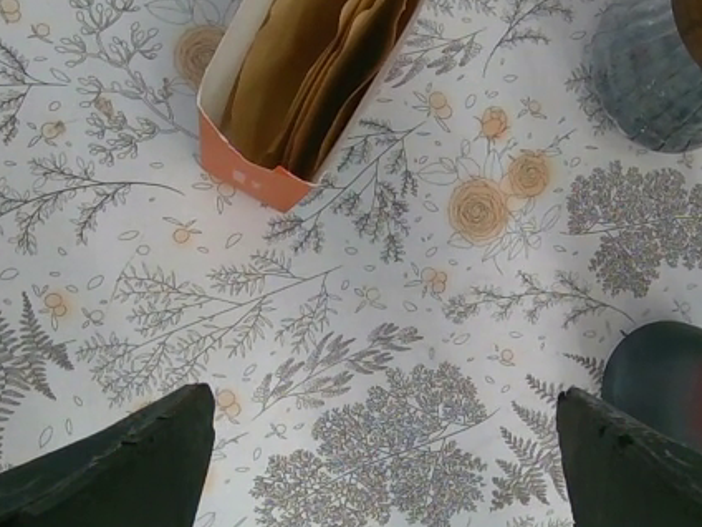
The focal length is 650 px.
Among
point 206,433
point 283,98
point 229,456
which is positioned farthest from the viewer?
point 229,456

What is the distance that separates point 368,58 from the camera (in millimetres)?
310

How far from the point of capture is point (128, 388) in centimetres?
37.0

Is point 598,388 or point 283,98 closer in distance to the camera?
point 283,98

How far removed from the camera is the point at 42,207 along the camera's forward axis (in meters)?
0.369

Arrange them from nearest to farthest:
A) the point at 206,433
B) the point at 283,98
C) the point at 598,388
the point at 206,433
the point at 283,98
the point at 598,388

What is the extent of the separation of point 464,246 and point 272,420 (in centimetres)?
15.8

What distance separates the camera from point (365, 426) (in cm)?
38.8

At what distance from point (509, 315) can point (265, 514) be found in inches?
7.59

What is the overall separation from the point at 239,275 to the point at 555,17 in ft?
0.849

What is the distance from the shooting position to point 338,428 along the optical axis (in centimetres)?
38.5

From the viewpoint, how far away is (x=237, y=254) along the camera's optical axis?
0.383 metres

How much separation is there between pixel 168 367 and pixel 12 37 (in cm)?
19.9

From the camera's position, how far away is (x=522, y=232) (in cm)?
40.8

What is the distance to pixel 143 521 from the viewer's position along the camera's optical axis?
10.6cm

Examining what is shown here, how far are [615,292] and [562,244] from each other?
4.9 cm

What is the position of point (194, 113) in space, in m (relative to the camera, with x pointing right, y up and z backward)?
(-0.089, 0.085, -0.383)

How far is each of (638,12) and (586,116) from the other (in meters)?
0.067

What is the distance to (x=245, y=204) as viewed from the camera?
385mm

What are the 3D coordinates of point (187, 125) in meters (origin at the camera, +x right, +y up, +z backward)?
(-0.093, 0.078, -0.383)

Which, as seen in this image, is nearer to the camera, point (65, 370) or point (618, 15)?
point (65, 370)

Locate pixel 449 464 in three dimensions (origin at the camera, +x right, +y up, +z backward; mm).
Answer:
(62, -126, -394)

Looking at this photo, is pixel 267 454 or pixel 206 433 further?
pixel 267 454
